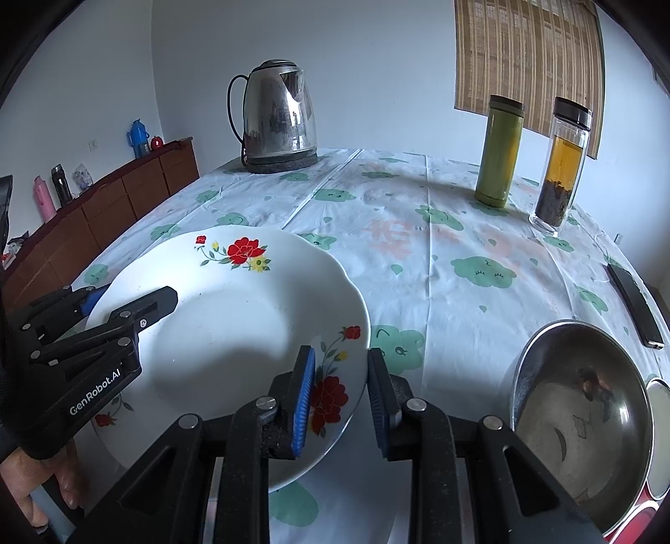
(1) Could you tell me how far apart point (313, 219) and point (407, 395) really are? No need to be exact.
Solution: 10 in
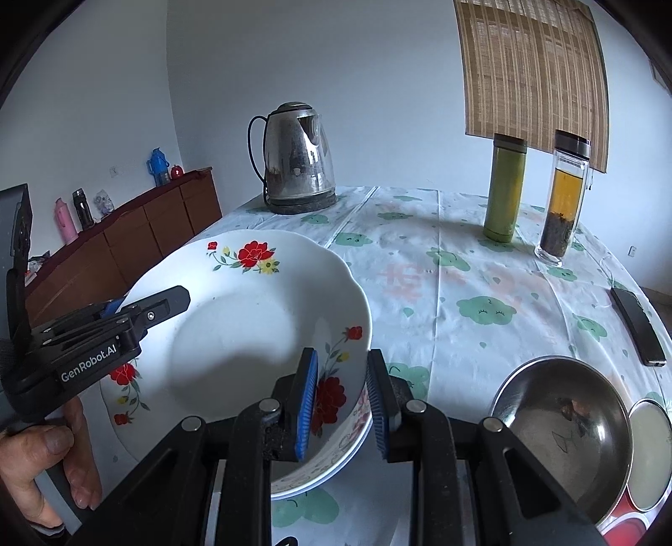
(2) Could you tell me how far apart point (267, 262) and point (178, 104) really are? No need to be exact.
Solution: 108 in
